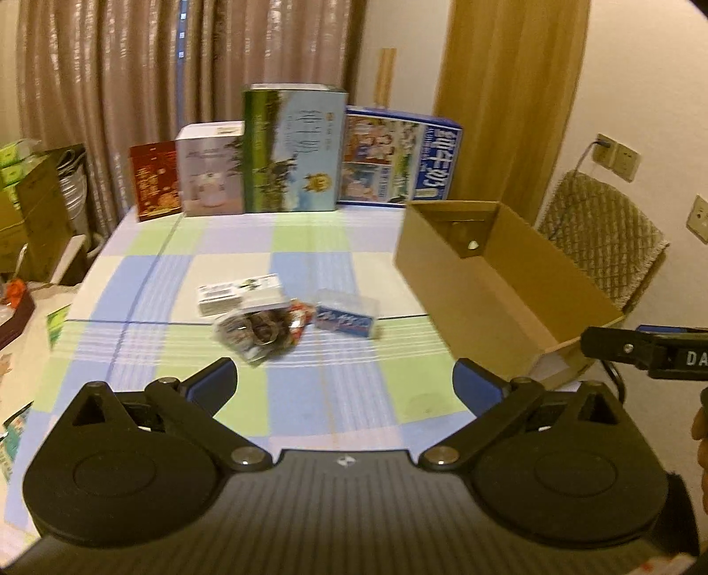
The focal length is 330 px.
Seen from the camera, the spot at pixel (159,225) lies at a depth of 0.618 m.
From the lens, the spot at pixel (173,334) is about 0.415 m away.
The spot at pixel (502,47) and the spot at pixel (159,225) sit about 0.949 m from each other.
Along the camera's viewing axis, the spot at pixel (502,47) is 0.639 m out.
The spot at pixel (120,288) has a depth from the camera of 0.464 m.
